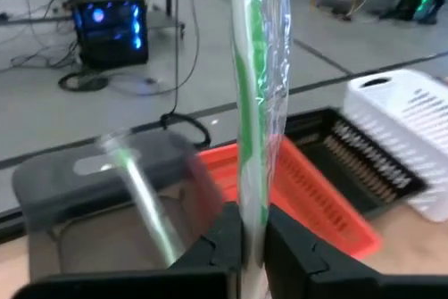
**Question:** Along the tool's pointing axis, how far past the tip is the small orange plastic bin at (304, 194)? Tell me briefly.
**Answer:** 17.1 cm more.

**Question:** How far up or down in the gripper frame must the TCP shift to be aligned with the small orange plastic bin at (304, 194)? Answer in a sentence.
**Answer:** The gripper should go 7.7 cm down.

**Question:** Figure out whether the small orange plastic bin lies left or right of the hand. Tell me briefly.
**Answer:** right

